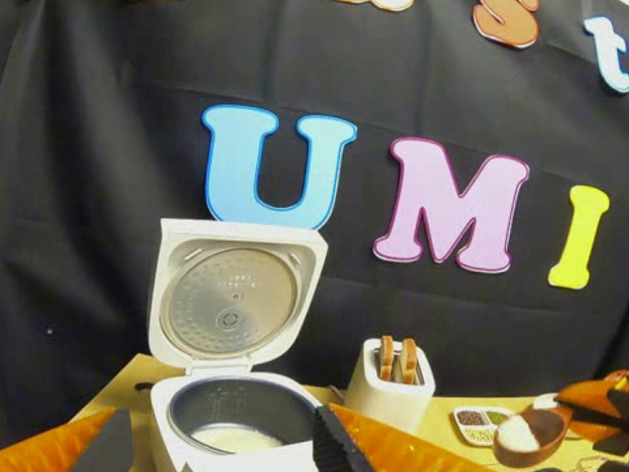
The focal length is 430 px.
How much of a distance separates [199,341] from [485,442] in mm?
602

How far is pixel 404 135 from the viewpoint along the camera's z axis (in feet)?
3.005

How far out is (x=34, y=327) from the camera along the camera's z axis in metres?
0.861

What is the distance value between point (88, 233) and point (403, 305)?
759 mm

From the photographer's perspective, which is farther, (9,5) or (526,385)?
(526,385)

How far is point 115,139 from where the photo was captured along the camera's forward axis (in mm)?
820

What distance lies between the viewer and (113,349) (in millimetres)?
918

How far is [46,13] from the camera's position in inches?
28.75

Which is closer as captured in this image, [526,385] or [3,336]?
[3,336]

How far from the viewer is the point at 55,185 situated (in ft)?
2.688

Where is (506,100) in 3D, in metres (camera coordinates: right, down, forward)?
(0.489, -0.361, 0.902)

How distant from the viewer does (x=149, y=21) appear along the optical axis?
31.24 inches

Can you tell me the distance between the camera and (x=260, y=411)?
619 mm

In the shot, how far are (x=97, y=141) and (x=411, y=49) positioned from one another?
770mm

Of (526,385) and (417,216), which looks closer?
(417,216)

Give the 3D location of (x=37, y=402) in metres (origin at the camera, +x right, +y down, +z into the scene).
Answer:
(-0.722, 0.535, 0.871)

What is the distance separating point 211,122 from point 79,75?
340 mm
